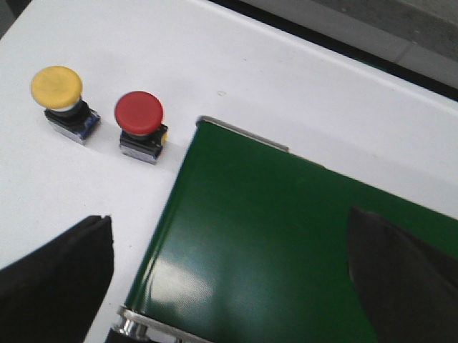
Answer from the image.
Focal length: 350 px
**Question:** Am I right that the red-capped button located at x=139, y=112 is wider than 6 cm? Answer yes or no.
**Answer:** No.

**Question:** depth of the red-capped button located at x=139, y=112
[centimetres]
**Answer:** The camera is 28.0 cm from the red-capped button located at x=139, y=112.

